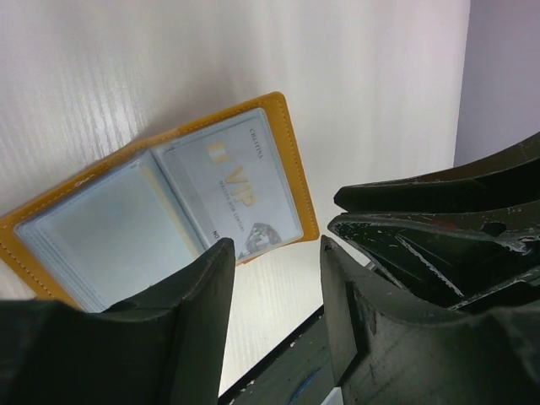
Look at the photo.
Distance from the claw tips to the thin credit card @ (224, 170) is estimated at 6.1 cm.
Along where the gripper points, the separation between its tips and the card holder @ (132, 219) is 2.1 cm.
I need to move sideways to line up with the card holder @ (132, 219), and the move is 7.5 cm left.
